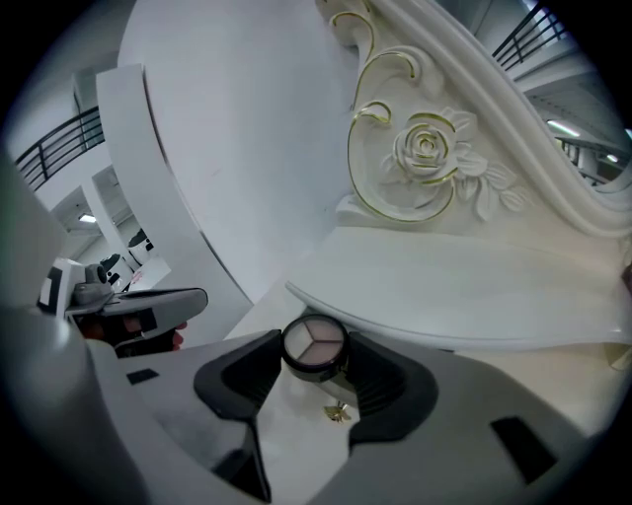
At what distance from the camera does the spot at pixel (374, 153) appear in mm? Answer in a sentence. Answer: The z-distance from the camera to the spot at pixel (374, 153) is 135 millimetres.
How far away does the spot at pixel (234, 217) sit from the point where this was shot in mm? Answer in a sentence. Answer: The spot at pixel (234, 217) appears at a camera distance of 417 millimetres.
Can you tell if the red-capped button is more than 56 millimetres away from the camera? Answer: I can't tell, because I don't see any red-capped button.
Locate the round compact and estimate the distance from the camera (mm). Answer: (314, 346), 93 millimetres
